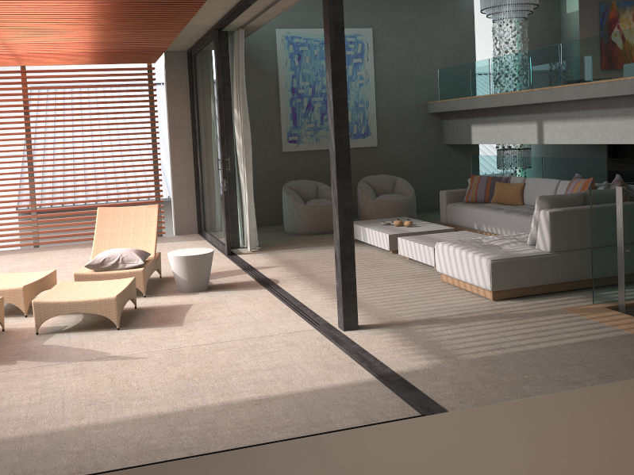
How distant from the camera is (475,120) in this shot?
11533 millimetres

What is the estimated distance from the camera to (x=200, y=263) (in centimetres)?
705

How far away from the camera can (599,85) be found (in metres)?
8.31

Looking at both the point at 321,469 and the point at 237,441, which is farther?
the point at 237,441

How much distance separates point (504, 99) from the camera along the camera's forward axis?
1018 centimetres

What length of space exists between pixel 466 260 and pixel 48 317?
3640mm

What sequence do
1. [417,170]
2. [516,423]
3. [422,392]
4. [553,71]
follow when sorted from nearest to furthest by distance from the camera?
1. [516,423]
2. [422,392]
3. [553,71]
4. [417,170]

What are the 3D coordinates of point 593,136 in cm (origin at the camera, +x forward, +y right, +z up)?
(894, 351, 128)

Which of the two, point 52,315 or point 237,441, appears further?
point 52,315

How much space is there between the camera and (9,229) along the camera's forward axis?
34.7 ft

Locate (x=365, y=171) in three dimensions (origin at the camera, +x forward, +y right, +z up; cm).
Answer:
(1223, 84, 115)

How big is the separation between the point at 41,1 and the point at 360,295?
3.84m

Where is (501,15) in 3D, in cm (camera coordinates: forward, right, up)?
(1247, 333, 401)

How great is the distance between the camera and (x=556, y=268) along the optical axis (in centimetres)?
625

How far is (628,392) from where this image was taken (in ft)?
5.45

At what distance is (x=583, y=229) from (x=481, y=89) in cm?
533

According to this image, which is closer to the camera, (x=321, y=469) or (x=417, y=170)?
(x=321, y=469)

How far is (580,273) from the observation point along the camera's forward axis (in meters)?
6.34

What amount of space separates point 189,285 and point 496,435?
5.86m

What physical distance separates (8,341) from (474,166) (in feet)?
29.8

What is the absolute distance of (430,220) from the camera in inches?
453

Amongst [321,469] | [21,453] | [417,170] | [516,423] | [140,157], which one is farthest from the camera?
[140,157]

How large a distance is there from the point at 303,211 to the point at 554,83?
394 cm
